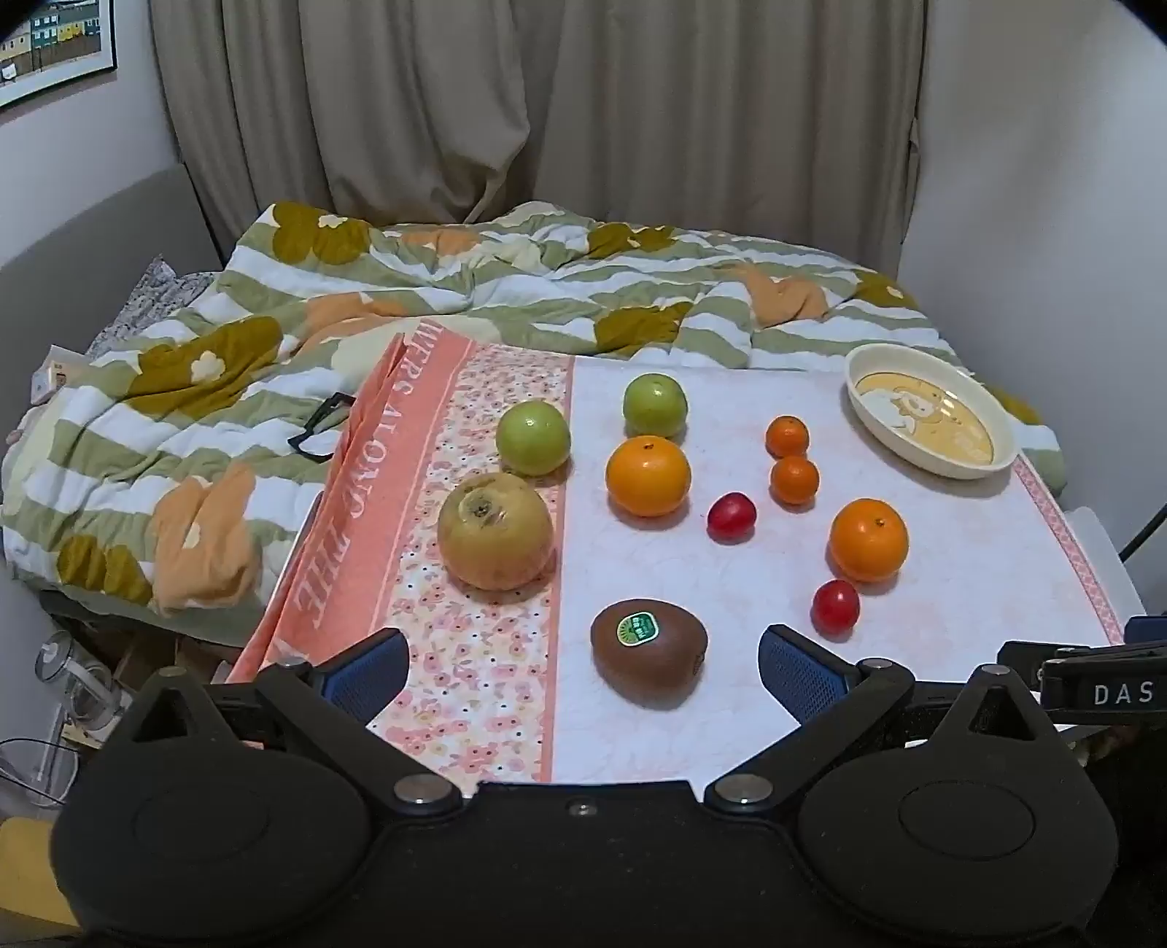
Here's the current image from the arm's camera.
If the cherry tomato at column 836, row 600 and the kiwi swapped places, which one would move leftward in the picture, the kiwi or the cherry tomato at column 836, row 600?
=> the cherry tomato
If the kiwi were shoved sideways into the cherry tomato at column 836, row 600, which side of the kiwi would take the hit, right or left, as the camera sees it?
=> right
